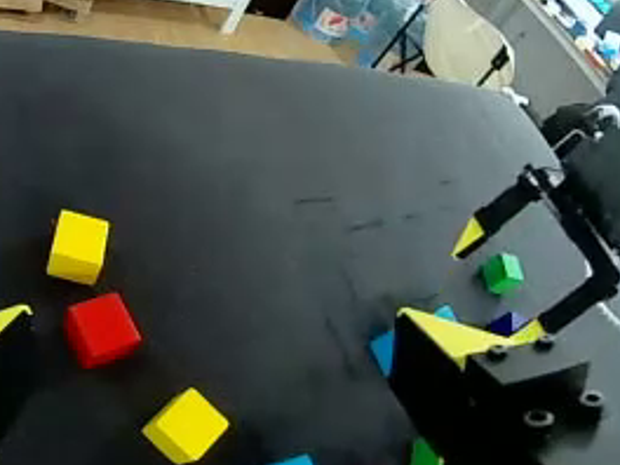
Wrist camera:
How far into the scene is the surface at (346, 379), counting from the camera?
13.7 inches
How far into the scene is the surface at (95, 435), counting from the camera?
9.3 inches
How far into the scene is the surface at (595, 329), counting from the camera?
23.4 inches
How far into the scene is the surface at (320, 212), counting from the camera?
16.7 inches
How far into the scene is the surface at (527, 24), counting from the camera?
120.6 inches
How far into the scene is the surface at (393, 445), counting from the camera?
13.3 inches
